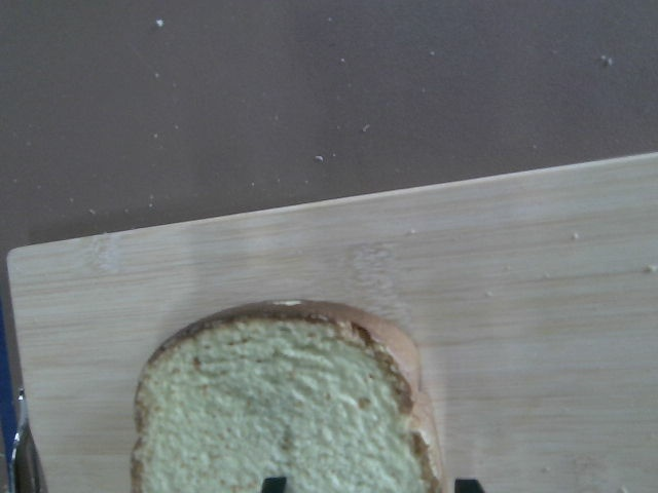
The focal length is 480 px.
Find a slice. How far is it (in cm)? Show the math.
Position in the image: (298, 390)
Endpoints: (136, 397), (426, 397)
Span in the image = 426 - 136 = 290 px
True span ≈ 10.6 cm
Depth = focal length × true span / span in the image = 480 × 10.6 / 290 = 17.5 cm
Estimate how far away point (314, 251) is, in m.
0.172
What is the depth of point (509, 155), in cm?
16.9
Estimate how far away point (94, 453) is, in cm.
19.8
